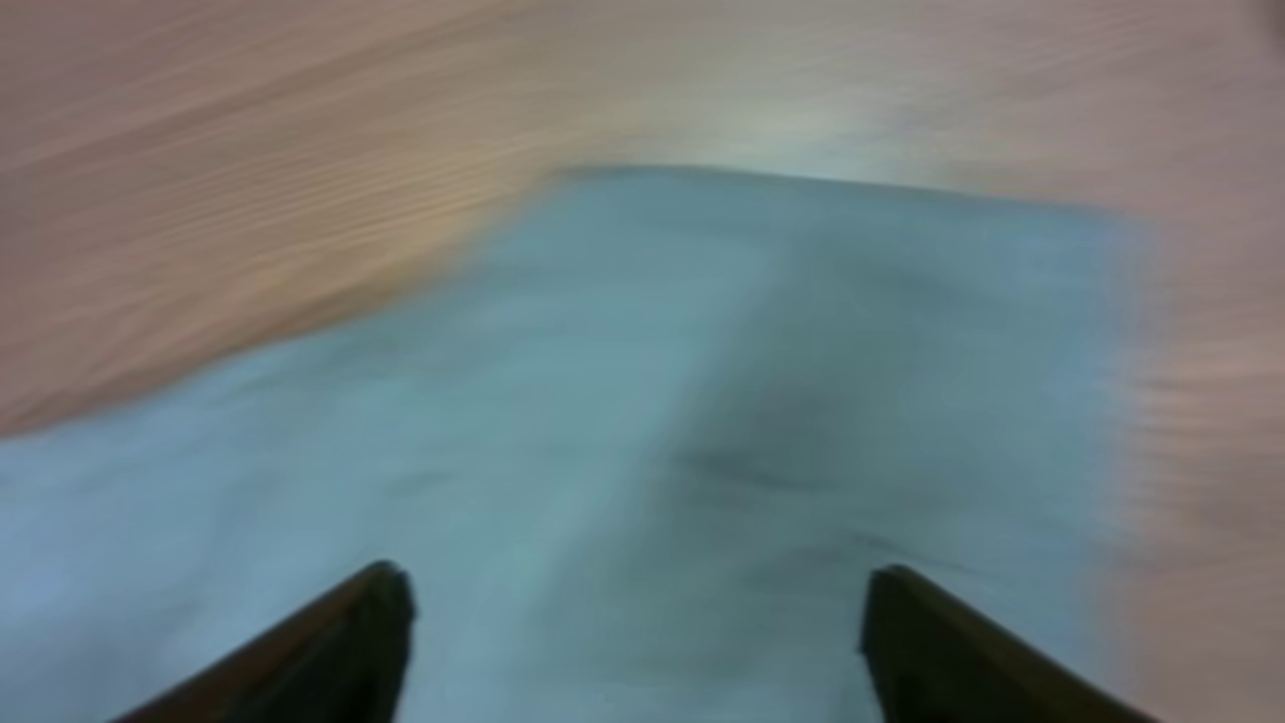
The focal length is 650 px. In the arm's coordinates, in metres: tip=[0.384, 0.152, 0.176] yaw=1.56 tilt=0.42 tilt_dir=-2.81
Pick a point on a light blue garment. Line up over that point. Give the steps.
Light blue garment: pixel (743, 388)
Spot straight below the gripper: (702, 431)
Error right in the picture ~ 0.017 m
Error up in the picture ~ 0.017 m
Picture right, in the arm's axes = (cos(yaw), sin(yaw)) = (cos(1.56), sin(1.56)) = (0.011, 1.000)
Picture up, in the arm's axes = (-sin(yaw), cos(yaw)) = (-1.000, 0.011)
Move = error right * picture right + error up * picture up = 0.017 * (0.011, 1.000) + 0.017 * (-1.000, 0.011) = (-0.017, 0.017) m
Target = tip + move = (0.384, 0.152) + (-0.017, 0.017) = (0.367, 0.169) m
Distance to move = sqrt((-0.017)**2 + 0.017**2) = 0.024 m
Lined up before moving (within 0.02 m)? 0.024 >= 0.02, so no
